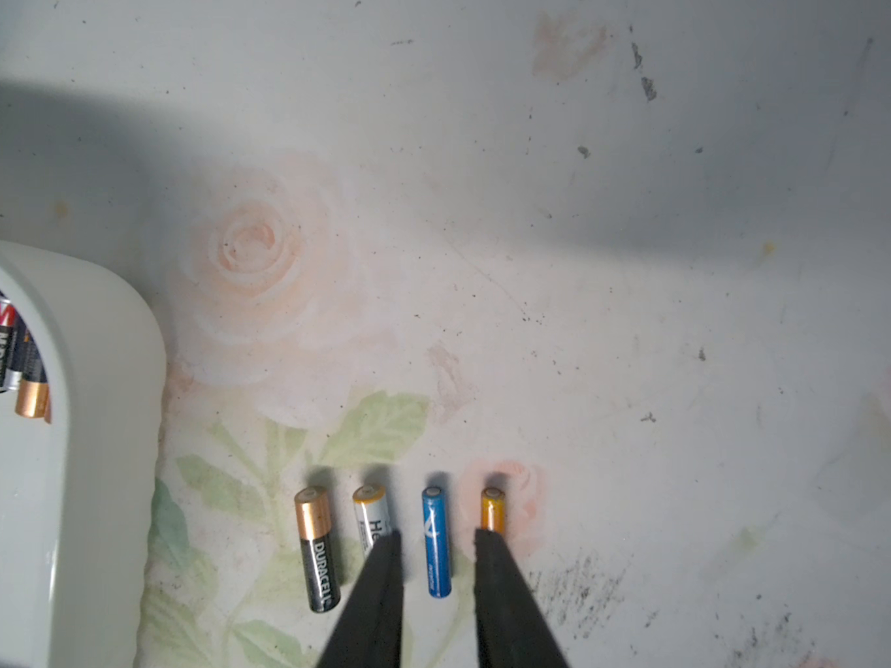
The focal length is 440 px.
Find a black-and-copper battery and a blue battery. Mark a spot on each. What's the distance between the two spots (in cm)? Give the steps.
Black-and-copper battery: at (314, 524), depth ~ 18.9 cm
Blue battery: at (432, 496), depth ~ 18.8 cm
Offset in the image plane ~ 5.2 cm
Depth offset = 18.9 - 18.8 = 0.1 cm
Distance = sqrt(offset in the image plane**2 + depth offset**2) = sqrt(5.2**2 + 0.1**2) = 5.2 cm
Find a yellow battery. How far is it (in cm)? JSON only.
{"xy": [493, 496], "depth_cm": 18.8}
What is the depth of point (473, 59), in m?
0.179
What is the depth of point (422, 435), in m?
0.194
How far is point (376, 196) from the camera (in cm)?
18.6
